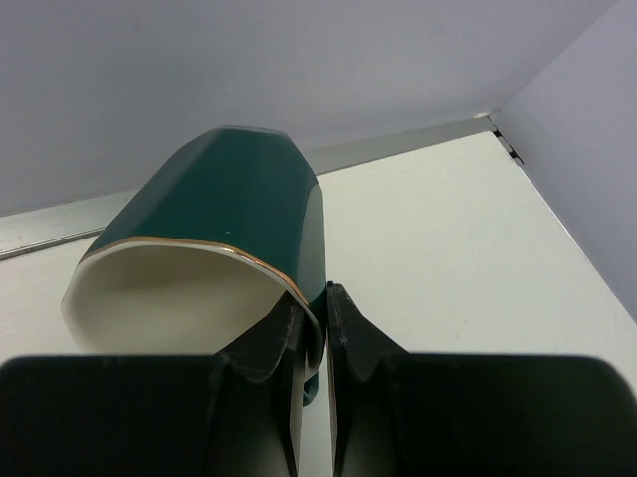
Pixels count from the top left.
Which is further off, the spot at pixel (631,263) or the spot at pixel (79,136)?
The spot at pixel (631,263)

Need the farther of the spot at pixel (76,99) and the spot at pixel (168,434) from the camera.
The spot at pixel (76,99)

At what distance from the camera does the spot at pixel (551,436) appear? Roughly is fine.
3 cm

